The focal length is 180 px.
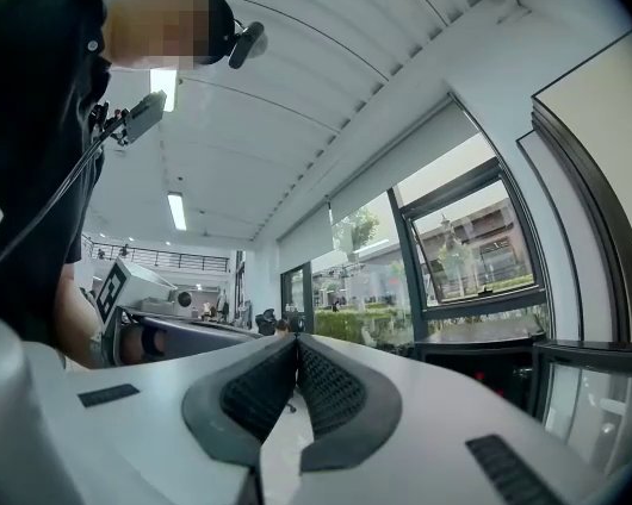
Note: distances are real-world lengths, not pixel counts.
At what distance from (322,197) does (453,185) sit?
1.608 m

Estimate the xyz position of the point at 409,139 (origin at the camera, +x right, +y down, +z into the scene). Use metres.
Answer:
(0.893, -1.034, 1.422)

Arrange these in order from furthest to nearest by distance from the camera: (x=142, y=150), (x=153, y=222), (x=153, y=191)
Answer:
(x=153, y=222) → (x=153, y=191) → (x=142, y=150)

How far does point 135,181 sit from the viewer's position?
175.9 centimetres

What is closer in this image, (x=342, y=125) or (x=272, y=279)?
(x=342, y=125)

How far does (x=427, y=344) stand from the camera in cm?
50.3

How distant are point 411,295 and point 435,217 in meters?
0.667

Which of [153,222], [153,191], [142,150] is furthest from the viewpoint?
[153,222]

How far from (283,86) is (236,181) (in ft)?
4.836

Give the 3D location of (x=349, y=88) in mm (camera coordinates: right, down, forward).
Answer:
(347, -1502, 1295)

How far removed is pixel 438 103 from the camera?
1.105 m

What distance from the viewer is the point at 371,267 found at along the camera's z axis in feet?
6.038

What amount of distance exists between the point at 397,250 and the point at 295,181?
5.709 ft

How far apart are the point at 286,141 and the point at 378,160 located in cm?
104.4

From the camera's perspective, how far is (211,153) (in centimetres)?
176.9

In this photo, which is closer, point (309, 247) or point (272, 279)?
point (309, 247)

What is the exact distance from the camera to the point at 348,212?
6.701 feet

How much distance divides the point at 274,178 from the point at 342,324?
2.149 m

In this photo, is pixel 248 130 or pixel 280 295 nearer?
pixel 248 130

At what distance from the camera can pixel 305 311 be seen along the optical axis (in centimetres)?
270.0

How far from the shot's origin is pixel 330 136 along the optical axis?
5.996 ft

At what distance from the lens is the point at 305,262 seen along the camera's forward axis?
8.919 ft

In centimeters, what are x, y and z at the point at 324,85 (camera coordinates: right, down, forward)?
(11.3, -150.3, 125.6)
